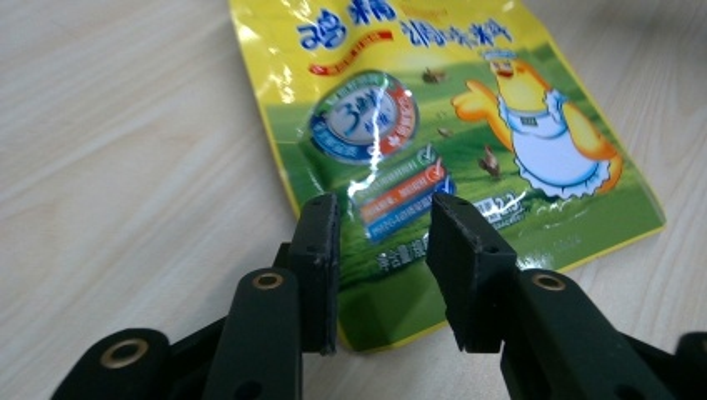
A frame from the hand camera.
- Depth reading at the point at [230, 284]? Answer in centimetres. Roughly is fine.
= 12
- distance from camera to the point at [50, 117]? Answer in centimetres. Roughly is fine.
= 15
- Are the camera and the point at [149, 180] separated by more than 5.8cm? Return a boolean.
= True
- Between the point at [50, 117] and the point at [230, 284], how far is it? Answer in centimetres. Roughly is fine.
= 10
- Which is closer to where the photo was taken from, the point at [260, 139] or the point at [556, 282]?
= point at [556, 282]
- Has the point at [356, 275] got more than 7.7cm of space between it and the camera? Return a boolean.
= True
